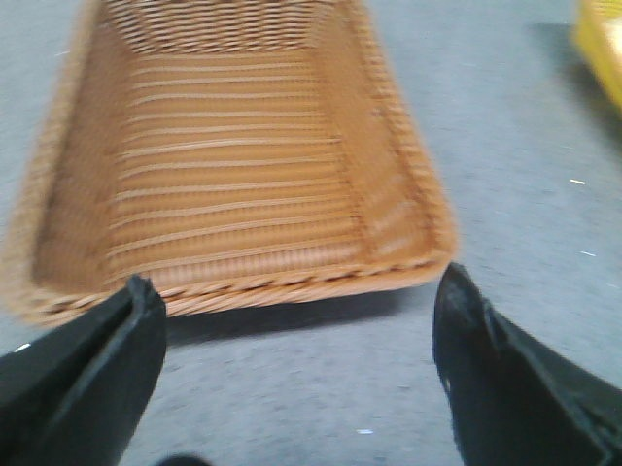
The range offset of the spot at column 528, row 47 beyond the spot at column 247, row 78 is 0.11 m.
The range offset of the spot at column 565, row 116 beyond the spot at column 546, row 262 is 0.12 m.
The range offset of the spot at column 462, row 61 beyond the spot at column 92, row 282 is 0.24 m.
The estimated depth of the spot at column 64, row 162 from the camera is 0.29 m.
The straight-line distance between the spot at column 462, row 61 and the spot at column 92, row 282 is 0.43 m.
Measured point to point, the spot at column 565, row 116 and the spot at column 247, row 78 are 0.31 m apart.
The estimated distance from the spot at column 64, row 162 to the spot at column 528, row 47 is 0.50 m.
